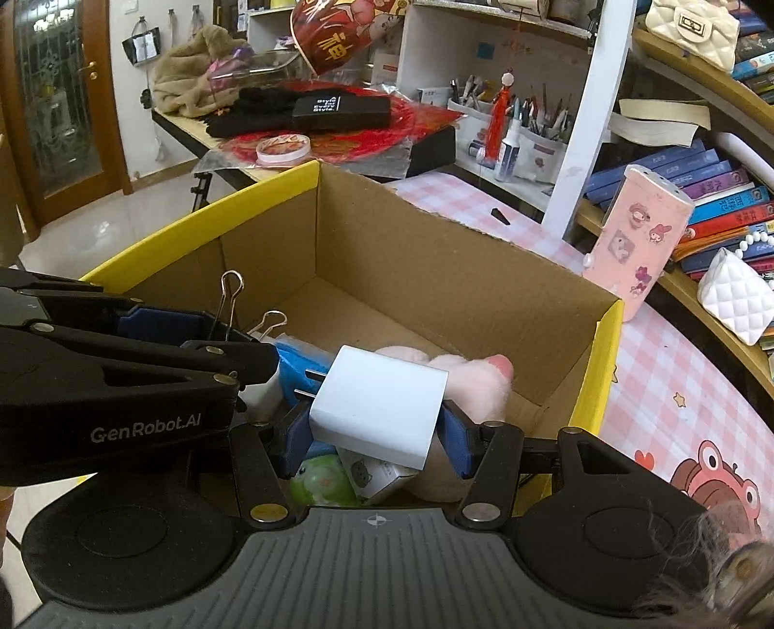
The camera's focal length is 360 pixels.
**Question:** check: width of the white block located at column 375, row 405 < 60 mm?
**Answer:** Yes.

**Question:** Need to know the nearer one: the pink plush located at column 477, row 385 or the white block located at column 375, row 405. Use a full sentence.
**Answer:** Between the pink plush located at column 477, row 385 and the white block located at column 375, row 405, the one more in the foreground is the white block.

